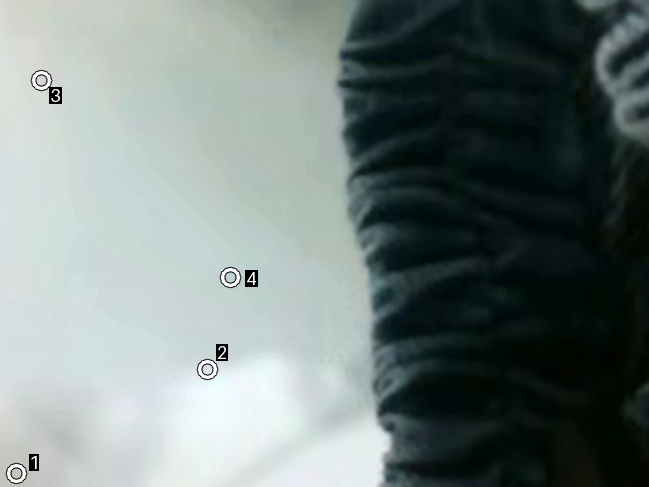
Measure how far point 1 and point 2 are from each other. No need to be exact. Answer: 2 inches.
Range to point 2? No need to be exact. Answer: 9 inches.
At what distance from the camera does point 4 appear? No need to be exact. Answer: 9 inches.
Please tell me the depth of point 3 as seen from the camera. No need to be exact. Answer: 8 inches.
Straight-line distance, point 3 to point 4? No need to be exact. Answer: 2 inches.
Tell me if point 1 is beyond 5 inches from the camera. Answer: Yes.
